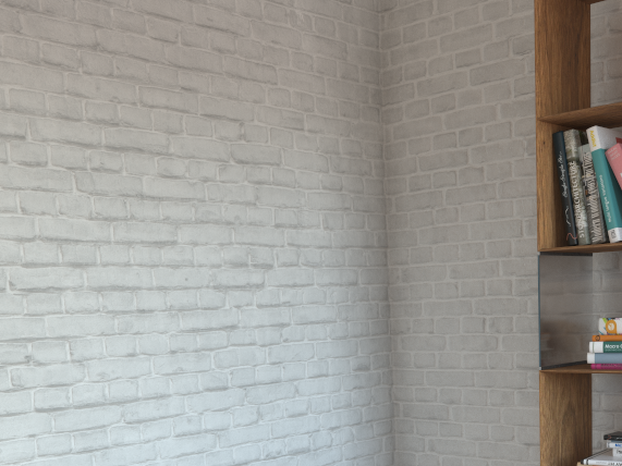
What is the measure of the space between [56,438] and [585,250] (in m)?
1.87

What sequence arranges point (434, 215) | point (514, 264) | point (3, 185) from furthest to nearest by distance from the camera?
point (434, 215), point (514, 264), point (3, 185)

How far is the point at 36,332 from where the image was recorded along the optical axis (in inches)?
118

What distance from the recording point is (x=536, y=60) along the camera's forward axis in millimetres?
3266

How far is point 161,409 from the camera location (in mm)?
3296

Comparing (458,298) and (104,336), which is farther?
(458,298)

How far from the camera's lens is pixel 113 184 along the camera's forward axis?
3.27m

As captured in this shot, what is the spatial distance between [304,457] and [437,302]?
2.86ft

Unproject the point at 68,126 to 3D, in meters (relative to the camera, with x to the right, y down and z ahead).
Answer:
(-0.75, -0.31, 3.18)

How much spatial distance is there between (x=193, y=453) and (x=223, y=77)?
1347mm

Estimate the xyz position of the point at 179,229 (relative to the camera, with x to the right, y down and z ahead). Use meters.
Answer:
(-0.46, -0.01, 3.44)

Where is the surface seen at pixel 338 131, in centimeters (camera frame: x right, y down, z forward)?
(11, -40, 406)

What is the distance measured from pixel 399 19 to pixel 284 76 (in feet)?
2.13

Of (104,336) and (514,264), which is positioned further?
(514,264)

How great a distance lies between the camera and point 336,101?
13.3 feet

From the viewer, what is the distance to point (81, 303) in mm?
3128

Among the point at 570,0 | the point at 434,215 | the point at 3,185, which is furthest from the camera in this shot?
the point at 434,215

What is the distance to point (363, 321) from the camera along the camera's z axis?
4071 mm

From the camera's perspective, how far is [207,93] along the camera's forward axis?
3.59 meters

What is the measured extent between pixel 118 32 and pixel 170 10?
24 centimetres

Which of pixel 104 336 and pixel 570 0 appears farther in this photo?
pixel 570 0

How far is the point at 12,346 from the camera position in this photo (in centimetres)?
294

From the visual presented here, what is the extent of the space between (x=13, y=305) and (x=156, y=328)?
52 cm
